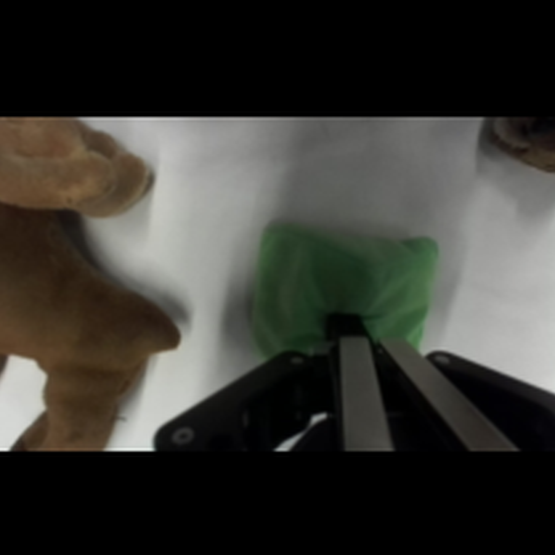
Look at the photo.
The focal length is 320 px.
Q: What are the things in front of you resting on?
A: A white surface
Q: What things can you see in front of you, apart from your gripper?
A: A soft green squarish object and brown plush-looking things
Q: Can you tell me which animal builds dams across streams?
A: The beaver
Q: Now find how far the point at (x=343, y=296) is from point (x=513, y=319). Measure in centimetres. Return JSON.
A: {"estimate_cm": 12.9}
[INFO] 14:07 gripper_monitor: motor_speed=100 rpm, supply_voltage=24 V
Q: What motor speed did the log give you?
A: 100 rpm
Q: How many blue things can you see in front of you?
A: There are no blue things in view.
